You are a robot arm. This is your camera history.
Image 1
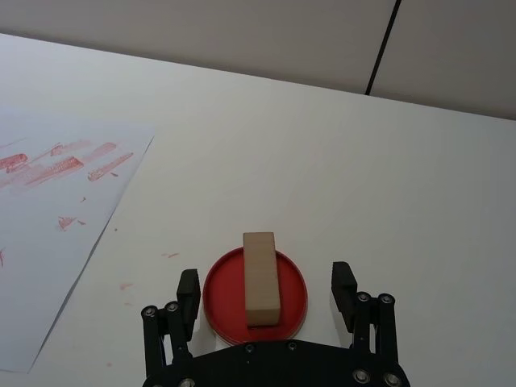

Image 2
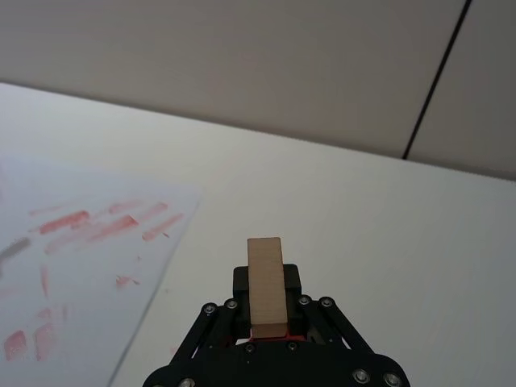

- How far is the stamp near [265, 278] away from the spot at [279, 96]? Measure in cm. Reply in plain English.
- approx 24.5 centimetres
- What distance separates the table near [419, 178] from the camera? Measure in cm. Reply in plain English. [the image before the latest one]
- Maybe 26.2 centimetres.
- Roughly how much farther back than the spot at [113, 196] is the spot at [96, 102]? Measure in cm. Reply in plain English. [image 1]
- Around 6.6 centimetres, I think.
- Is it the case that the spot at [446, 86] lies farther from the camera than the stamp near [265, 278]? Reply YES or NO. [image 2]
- YES.
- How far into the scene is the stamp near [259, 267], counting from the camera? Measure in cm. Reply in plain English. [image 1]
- The camera is 17.5 centimetres from the stamp near [259, 267].
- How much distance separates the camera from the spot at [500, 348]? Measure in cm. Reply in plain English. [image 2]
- It's 20.9 centimetres away.
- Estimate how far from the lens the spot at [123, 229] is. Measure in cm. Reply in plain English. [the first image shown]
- I'd say 23.3 centimetres.
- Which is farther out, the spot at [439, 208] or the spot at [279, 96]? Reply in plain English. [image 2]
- The spot at [279, 96].
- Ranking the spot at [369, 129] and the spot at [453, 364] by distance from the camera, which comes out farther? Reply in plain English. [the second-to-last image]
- The spot at [369, 129] is the farther one.
